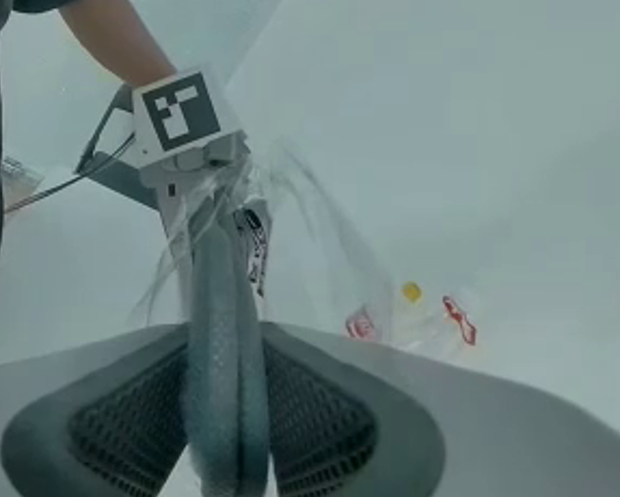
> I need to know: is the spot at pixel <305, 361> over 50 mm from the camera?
Yes.
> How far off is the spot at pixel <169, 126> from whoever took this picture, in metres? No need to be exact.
About 0.22 m.
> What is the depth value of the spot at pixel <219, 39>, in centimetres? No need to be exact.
About 104 cm.
